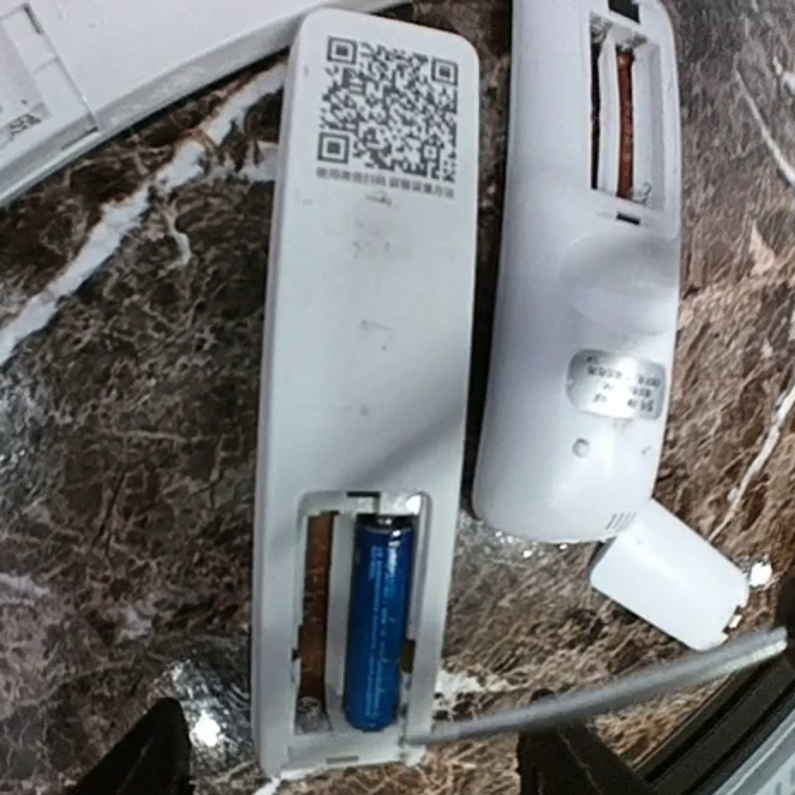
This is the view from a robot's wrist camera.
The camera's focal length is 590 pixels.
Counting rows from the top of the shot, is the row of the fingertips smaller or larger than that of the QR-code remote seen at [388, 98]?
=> larger
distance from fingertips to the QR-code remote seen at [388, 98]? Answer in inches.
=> 4.3
